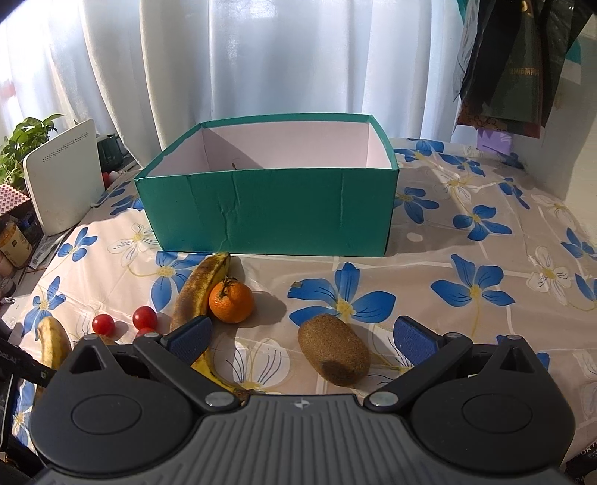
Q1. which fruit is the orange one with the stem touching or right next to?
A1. a banana

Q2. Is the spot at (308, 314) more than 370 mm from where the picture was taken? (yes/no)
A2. No

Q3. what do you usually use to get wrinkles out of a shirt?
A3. an iron

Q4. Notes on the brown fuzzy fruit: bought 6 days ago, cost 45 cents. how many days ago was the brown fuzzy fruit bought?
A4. It was bought 6 days ago.

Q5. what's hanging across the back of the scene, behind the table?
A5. white curtains

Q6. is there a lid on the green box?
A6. no

